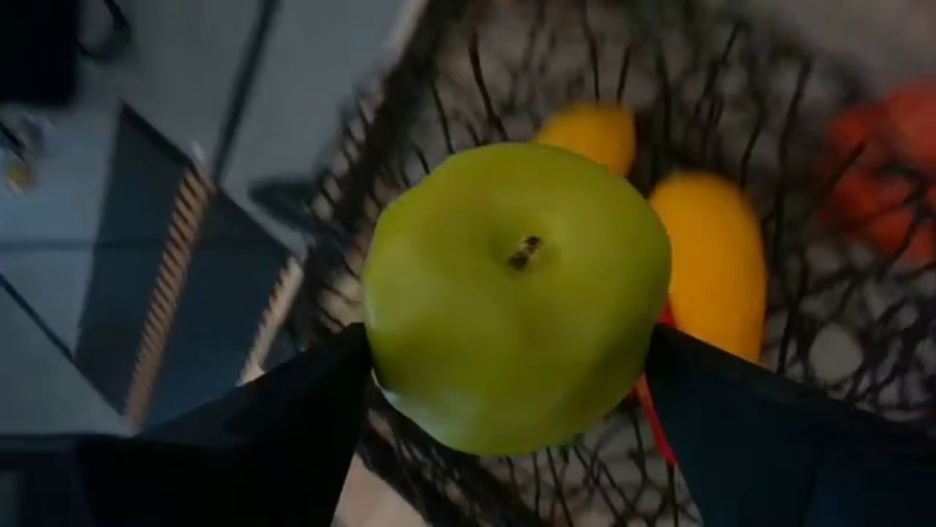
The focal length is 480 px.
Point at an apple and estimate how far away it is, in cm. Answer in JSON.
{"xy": [515, 293], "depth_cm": 8.9}
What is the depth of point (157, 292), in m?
1.885
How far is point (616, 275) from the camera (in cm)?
9.1
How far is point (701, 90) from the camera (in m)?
0.273
